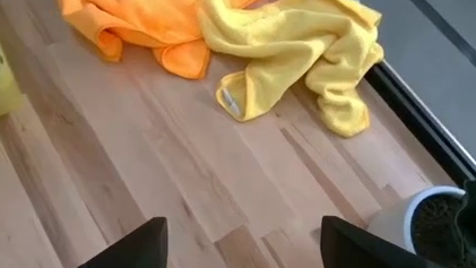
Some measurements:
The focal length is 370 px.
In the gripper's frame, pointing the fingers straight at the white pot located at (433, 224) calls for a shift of 7.3 in to the right and 4.1 in down.
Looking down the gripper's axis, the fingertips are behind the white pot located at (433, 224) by 7.5 in.
